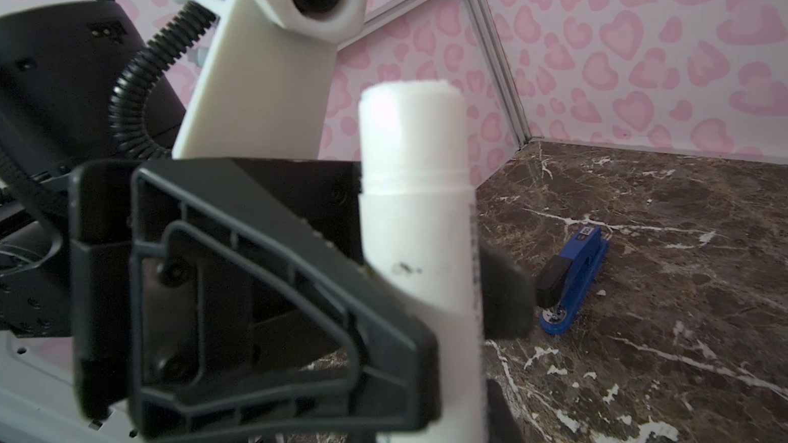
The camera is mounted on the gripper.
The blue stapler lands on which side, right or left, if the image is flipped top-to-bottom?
right
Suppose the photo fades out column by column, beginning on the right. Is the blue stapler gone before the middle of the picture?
yes
